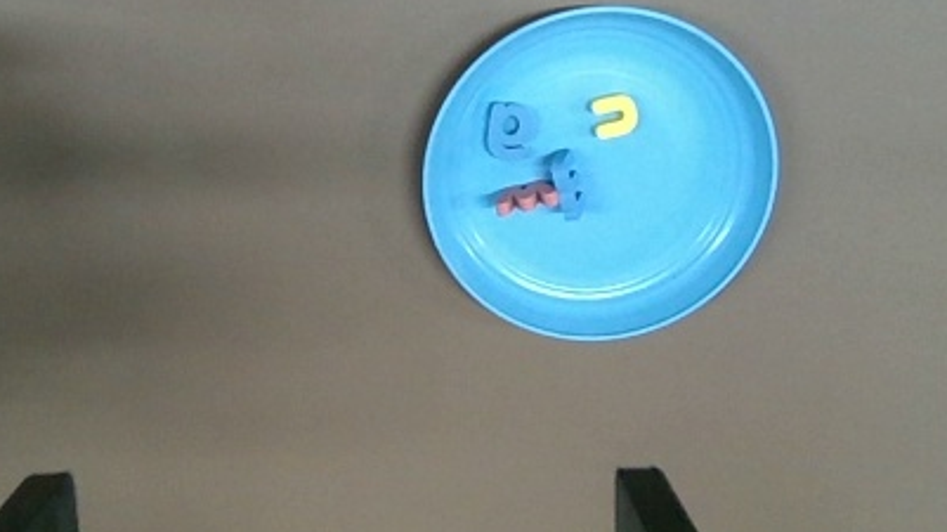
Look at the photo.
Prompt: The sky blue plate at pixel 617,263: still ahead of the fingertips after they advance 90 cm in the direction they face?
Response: No

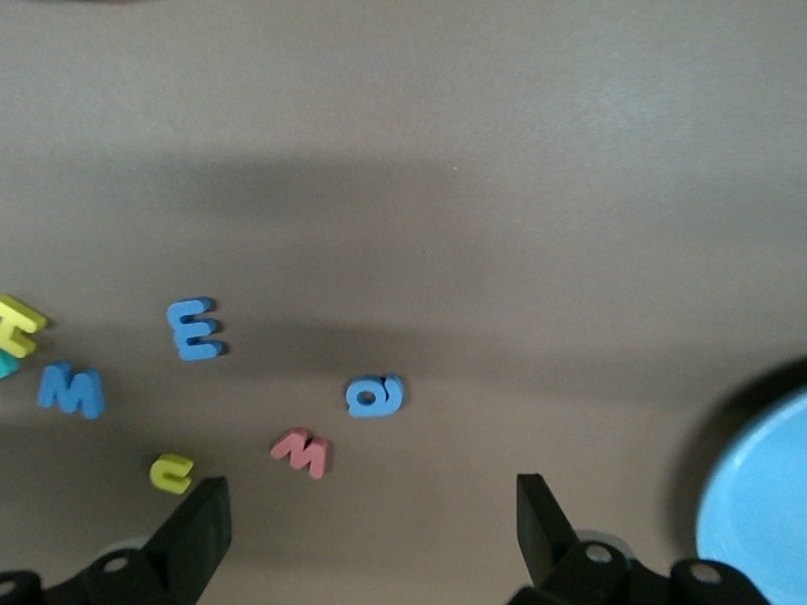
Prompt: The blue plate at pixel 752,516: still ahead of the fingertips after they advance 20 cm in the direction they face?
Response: No

